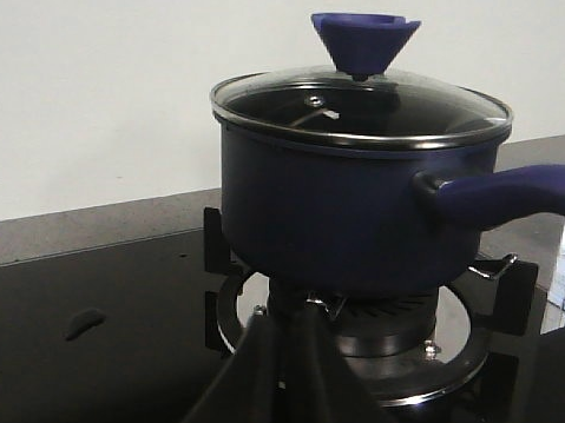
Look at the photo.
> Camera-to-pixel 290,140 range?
As far as I can tell, pixel 290,140 is 28 centimeters from the camera.
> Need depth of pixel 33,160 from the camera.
In camera coordinates, pixel 33,160 has a depth of 52 centimeters.
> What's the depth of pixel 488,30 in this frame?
Looking through the camera, pixel 488,30 is about 71 centimeters away.
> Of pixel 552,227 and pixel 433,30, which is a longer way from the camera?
Looking at pixel 552,227 and pixel 433,30, the one further back is pixel 433,30.
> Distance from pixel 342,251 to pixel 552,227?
The segment joining pixel 552,227 and pixel 342,251 has a length of 34 centimeters.
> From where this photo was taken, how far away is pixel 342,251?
As far as I can tell, pixel 342,251 is 29 centimeters from the camera.
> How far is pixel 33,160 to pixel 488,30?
Pixel 488,30 lies at a distance from pixel 33,160 of about 54 centimeters.
